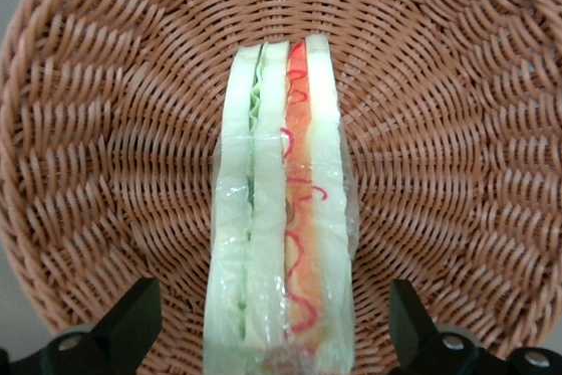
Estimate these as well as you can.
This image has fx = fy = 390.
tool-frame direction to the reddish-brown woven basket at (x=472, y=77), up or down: Up.
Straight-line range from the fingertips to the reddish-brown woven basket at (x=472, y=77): 0.151 m.
